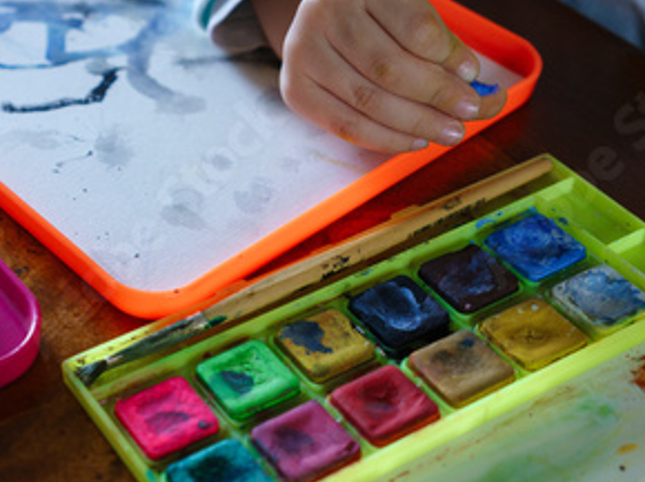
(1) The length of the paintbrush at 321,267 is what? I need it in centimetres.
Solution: 16.5
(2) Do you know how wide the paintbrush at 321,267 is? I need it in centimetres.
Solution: 0.8
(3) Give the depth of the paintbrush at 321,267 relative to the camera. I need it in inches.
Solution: 20.0
